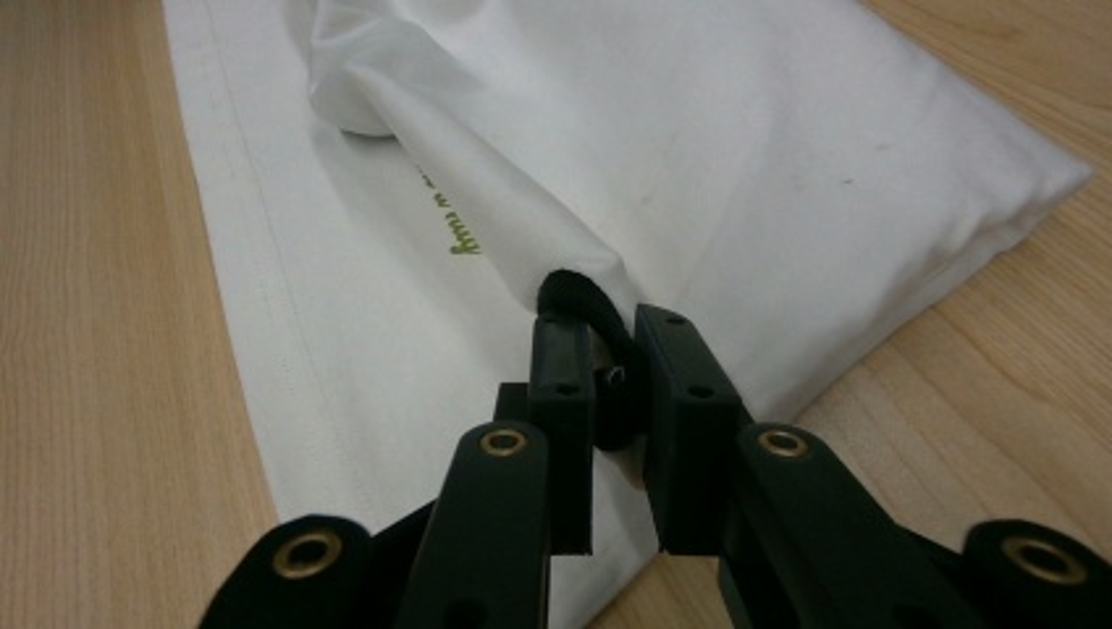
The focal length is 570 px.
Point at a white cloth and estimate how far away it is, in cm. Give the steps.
Pixel: (727, 153)
Opposite edges: (216, 264), (982, 264)
Size in pixels = 982 − 216 = 766 px
Actual size ≈ 20.8 cm
Depth = focal length × actual size / size in pixels = 570 × 20.8 / 766 = 15.5 cm
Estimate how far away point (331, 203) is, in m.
0.179
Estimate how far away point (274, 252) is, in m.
0.171
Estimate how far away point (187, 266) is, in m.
0.175
